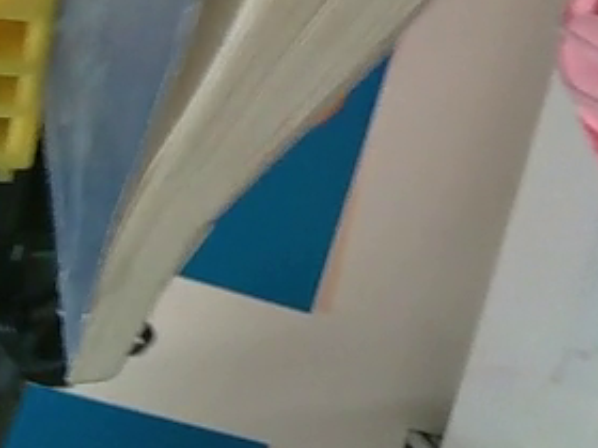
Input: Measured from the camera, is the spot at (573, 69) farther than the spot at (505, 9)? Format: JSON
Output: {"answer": false}
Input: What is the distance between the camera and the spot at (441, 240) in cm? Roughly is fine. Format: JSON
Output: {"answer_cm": 80}
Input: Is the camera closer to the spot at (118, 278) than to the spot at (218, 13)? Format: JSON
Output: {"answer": false}
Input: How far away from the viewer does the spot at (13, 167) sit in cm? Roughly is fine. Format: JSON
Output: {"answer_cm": 20}
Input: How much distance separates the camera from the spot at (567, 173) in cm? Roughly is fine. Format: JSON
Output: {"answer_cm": 65}
